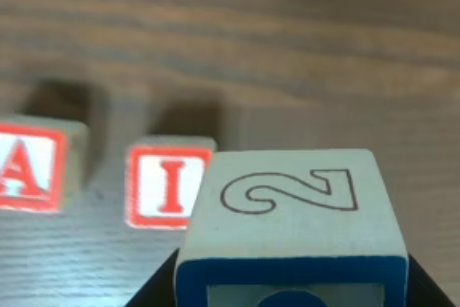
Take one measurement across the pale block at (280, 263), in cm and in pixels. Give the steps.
Real size ≈ 3.1 cm
Edge pixels: (178, 263), (406, 263)
Apparent size = 406 - 178 = 228 px
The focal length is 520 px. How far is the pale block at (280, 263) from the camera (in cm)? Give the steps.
Depth = focal length * real size / apparent size = 520 * 3.1 / 228 = 7.1 cm
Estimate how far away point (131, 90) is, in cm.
21.5
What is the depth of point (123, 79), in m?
0.214
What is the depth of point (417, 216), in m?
0.229
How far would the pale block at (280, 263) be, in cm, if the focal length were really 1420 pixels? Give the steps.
Depth = focal length * real size / apparent size = 1420 * 3.1 / 228 = 19.3 cm
